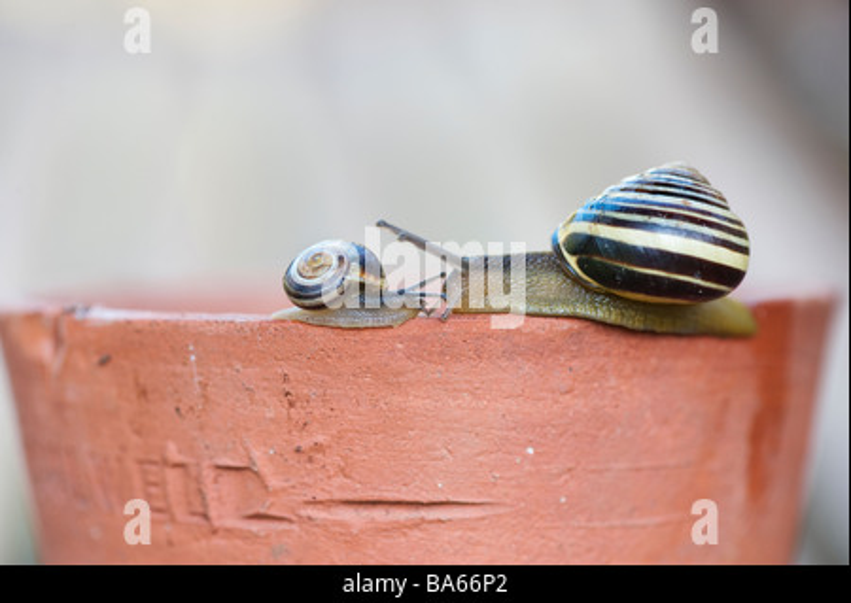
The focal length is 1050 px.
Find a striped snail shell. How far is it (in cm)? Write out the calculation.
Pixel: (657, 239)
Edges: (553, 239), (747, 241)
Size in the image = sqrt((747 - 553)^2 + (241 - 239)^2) = 194 px
Physical size: about 2.1 cm
Distance = focal length * physical size / size in the image = 1050 * 2.1 / 194 = 11.4 cm
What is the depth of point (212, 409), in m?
0.12
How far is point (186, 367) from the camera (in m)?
0.12
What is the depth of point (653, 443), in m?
0.12
